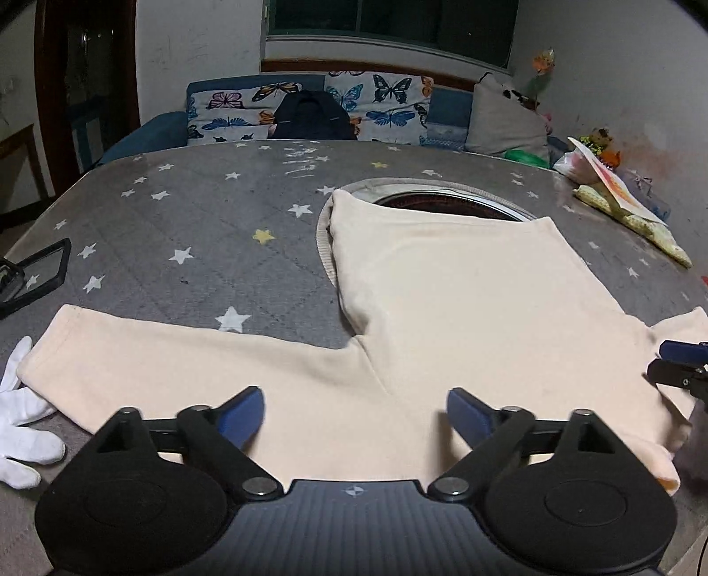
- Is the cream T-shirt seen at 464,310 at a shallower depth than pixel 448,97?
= yes
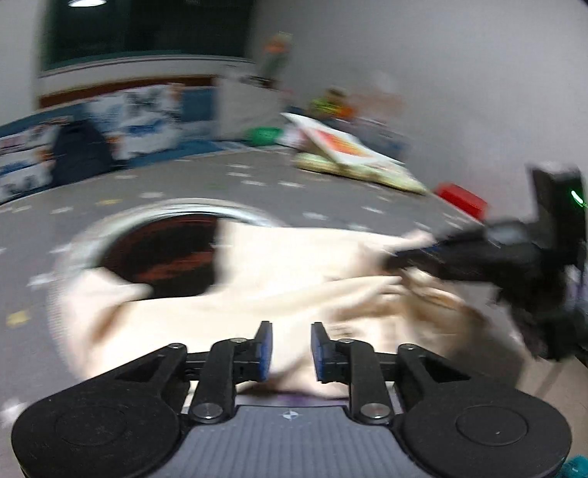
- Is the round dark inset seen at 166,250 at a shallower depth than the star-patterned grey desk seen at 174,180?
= yes
